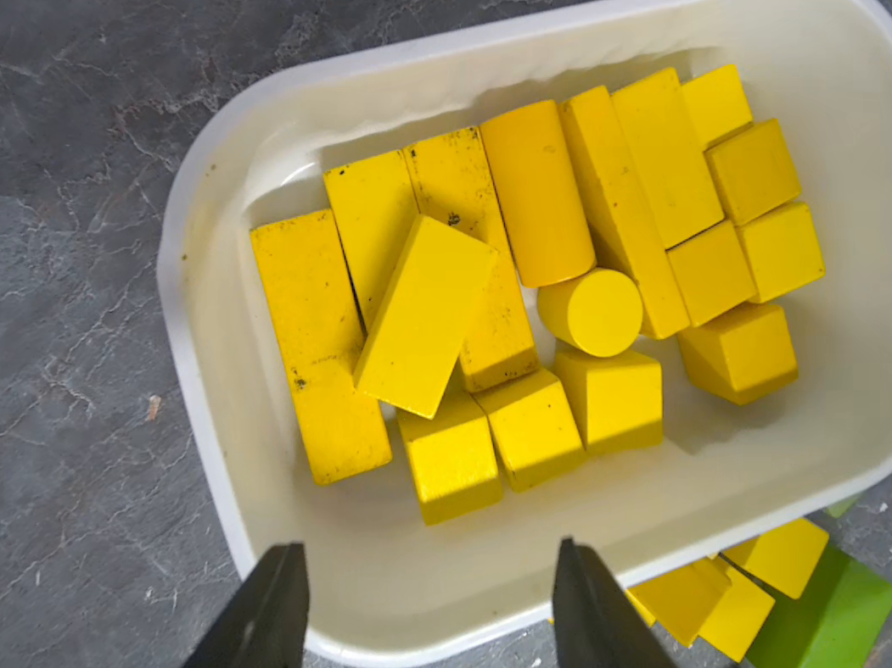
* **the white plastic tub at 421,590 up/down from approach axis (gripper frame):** down by 3.2 inches
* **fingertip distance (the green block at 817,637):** 9.2 inches
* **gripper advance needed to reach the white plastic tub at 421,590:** 2.2 inches
